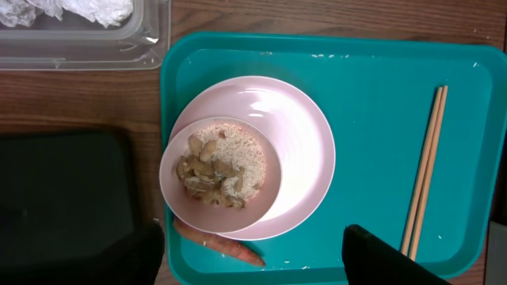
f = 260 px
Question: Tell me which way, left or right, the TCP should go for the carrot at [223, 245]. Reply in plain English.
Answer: Left, I think.

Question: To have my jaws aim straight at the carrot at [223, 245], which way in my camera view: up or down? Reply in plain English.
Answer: Direction: down.

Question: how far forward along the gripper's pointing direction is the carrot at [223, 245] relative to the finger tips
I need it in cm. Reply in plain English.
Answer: I'd say 14.3 cm.

